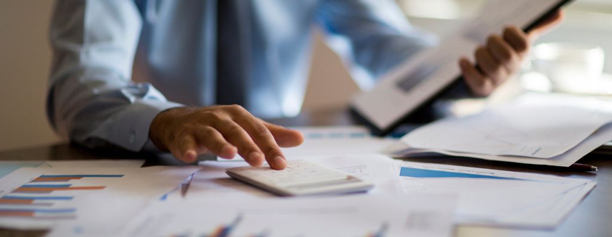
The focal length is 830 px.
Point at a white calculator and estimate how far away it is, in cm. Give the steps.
Location: (300, 179)
Edge pixels: (225, 172), (373, 185)
Span in pixels = √((373 - 225)² + (185 - 172)²) = 149 px
Physical span ≈ 14.0 cm
Depth = focal length · physical span / span in pixels = 830 · 14.0 / 149 = 78.0 cm
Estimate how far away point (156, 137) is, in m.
0.99
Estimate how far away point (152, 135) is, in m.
0.99
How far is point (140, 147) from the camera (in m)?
0.99
